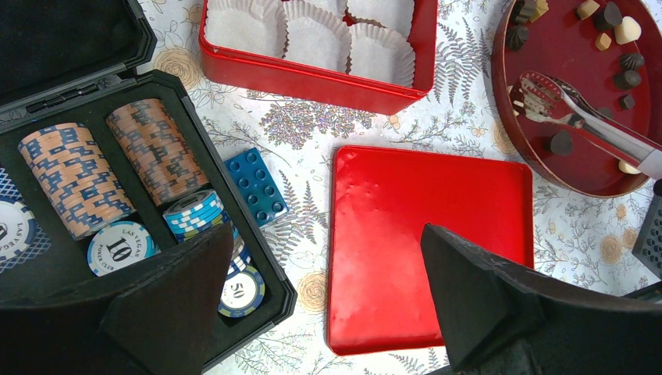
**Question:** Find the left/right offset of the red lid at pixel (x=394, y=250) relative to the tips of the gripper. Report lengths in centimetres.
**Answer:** Centering the tool tip on the red lid at pixel (x=394, y=250) calls for a sideways translation of 6.6 cm right.

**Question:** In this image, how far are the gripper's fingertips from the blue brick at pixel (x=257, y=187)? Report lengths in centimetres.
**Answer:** The separation between the fingertips and the blue brick at pixel (x=257, y=187) measures 15.5 cm.

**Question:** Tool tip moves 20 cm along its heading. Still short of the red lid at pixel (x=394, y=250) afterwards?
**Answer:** no

